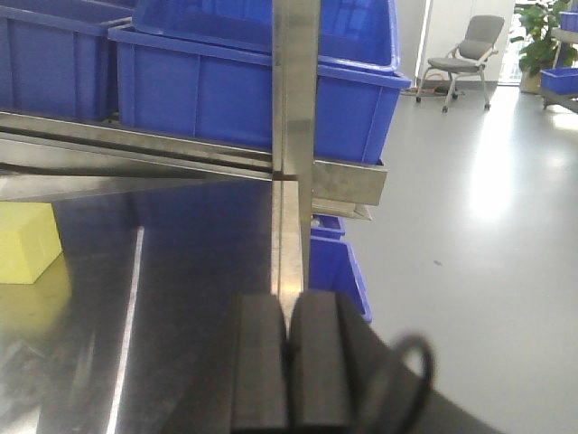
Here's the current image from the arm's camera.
From the look of it, the spot at pixel (275,243) is 0.515 metres from the camera.
The image puts the spot at pixel (342,183) at a depth of 0.748 metres.
When the spot at pixel (68,350) and the spot at pixel (232,418) are compared by camera distance, the farther is the spot at pixel (68,350).
The camera is separated from the spot at pixel (352,316) by 0.106 metres.
Compared with the spot at pixel (290,136), the spot at pixel (537,237) is farther from the lens by 1.325 metres.
